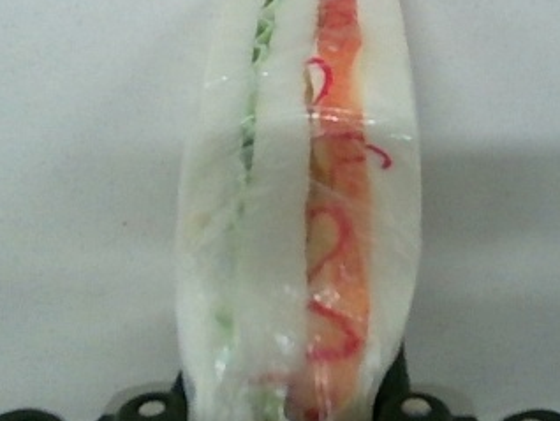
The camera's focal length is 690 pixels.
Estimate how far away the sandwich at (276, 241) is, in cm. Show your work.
True size: about 4.7 cm
Endpoints: (175, 241), (420, 241)
Apparent size = 420 - 175 = 245 px
Distance from the camera = focal length * true size / apparent size = 690 * 4.7 / 245 = 13.2 cm
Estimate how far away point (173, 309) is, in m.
0.222
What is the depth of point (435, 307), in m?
0.229
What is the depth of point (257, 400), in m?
0.114
